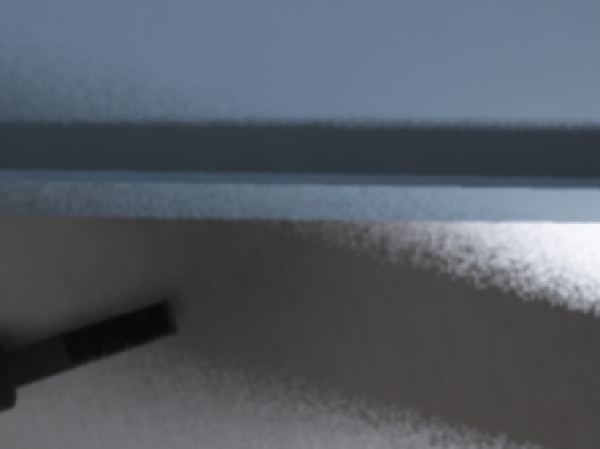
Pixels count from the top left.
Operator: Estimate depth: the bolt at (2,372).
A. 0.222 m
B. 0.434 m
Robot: A. 0.222 m
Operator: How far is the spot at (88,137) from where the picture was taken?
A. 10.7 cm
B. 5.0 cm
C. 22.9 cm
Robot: C. 22.9 cm
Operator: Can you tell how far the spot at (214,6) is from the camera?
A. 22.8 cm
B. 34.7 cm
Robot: A. 22.8 cm
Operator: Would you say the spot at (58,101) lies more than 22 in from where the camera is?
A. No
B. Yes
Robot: A. No
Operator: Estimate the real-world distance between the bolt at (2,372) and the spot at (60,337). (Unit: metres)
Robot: 0.017 m
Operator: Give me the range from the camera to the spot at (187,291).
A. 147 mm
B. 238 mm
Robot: B. 238 mm
